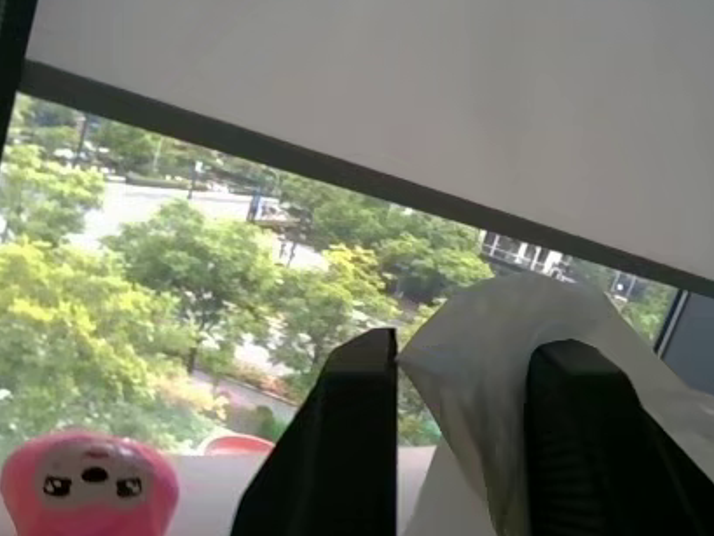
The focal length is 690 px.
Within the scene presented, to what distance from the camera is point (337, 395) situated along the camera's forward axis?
76mm

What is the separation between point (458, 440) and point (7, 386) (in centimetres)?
87.6

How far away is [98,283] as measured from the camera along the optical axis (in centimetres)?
85.3

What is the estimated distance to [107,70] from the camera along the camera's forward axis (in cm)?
67.0

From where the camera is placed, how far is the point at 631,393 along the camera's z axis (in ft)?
0.25

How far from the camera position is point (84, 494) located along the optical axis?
0.39 meters

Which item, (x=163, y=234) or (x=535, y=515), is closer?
(x=535, y=515)

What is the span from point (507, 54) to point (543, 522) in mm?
829

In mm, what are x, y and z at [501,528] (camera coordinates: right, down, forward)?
(19, 34, 89)

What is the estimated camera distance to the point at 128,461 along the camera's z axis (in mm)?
408

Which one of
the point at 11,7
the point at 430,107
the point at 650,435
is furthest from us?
the point at 430,107

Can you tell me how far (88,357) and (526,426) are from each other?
867 millimetres

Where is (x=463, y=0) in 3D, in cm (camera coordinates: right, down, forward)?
(12.3, -30.6, 79.9)

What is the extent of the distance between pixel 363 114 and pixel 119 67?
0.862ft

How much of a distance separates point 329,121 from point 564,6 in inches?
13.22

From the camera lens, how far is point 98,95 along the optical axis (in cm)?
66.8

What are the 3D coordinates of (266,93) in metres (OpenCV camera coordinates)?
(-0.094, -0.184, 0.741)

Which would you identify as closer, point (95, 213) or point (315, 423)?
point (315, 423)

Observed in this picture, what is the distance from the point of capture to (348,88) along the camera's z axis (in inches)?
30.67

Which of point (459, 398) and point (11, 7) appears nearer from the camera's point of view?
point (459, 398)

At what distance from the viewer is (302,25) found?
0.74m

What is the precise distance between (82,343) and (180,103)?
34.4cm

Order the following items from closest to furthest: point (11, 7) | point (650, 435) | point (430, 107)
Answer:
point (650, 435)
point (11, 7)
point (430, 107)
